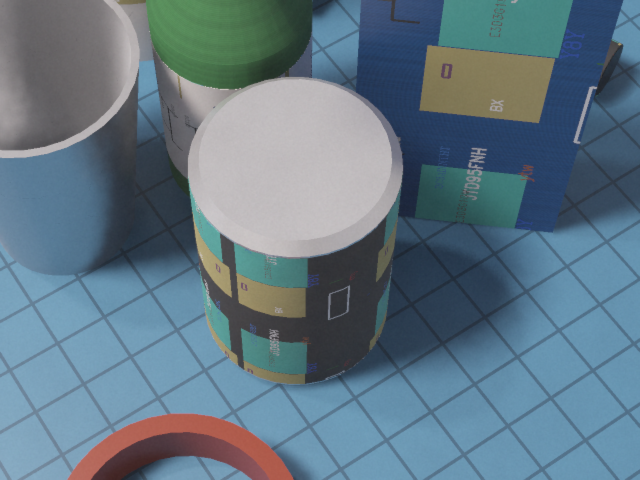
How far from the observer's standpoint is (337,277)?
48.4 cm

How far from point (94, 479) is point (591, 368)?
0.200 metres

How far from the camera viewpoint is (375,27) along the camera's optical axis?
492 millimetres

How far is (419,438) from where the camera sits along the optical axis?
548 millimetres

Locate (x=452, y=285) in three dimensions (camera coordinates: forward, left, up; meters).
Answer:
(0.582, -0.055, -0.019)

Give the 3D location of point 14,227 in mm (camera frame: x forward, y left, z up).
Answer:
(541, 117, 5)

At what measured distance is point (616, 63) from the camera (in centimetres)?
62.9

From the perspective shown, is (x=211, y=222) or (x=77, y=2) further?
(x=77, y=2)

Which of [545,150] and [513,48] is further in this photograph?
[545,150]

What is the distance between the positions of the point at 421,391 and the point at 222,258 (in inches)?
4.56

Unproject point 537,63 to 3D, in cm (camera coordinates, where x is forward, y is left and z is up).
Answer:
(49.8, -7.7, 6.2)

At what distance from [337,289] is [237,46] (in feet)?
0.311

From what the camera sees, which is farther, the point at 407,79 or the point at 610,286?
the point at 610,286

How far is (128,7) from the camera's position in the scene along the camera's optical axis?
0.605 m

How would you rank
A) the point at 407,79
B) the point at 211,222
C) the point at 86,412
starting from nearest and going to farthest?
the point at 211,222
the point at 407,79
the point at 86,412

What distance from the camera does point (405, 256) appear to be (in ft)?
1.930

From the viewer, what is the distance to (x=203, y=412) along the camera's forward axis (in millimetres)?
552

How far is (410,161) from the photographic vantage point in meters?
0.561

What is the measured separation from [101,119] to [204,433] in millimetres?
122

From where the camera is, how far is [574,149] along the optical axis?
0.540 meters

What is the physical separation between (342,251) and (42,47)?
0.163 m

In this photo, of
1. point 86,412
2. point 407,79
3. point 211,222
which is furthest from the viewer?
point 86,412
